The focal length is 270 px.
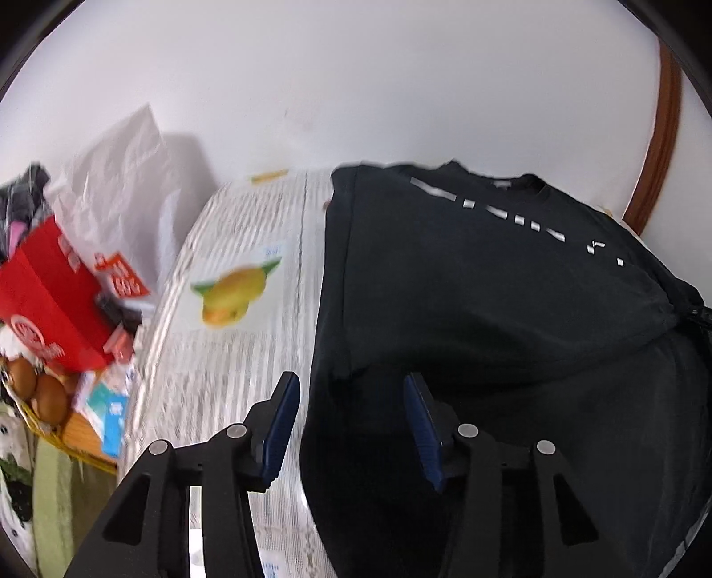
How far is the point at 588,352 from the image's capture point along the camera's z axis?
0.537 ft

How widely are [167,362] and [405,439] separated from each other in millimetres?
172

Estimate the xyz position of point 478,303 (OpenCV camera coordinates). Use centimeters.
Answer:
(9.0, -0.3, 18.5)

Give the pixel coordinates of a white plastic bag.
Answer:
[121, 178]

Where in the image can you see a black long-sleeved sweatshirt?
(490, 285)

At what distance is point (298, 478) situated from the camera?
12.7 cm

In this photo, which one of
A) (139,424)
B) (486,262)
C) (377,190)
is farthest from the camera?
(377,190)

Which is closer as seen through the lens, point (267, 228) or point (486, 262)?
point (486, 262)

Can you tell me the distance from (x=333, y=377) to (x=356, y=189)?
18.7 centimetres

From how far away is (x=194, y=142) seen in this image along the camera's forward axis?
0.977ft

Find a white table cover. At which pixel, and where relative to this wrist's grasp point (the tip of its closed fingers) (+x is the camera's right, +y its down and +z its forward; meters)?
(230, 339), offset (-0.088, -0.012, 0.050)

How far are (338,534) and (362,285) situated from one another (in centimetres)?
15.4

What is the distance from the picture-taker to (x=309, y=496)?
0.362ft

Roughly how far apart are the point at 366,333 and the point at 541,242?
0.771ft

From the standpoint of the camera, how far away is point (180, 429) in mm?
136

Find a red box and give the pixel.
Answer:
(43,302)

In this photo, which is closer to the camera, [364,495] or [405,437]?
[364,495]

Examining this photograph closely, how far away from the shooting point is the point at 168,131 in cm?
26.9

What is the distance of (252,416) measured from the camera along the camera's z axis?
8.4cm

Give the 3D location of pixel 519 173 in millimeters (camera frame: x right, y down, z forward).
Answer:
(299, -243, 385)

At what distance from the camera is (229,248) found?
0.805ft
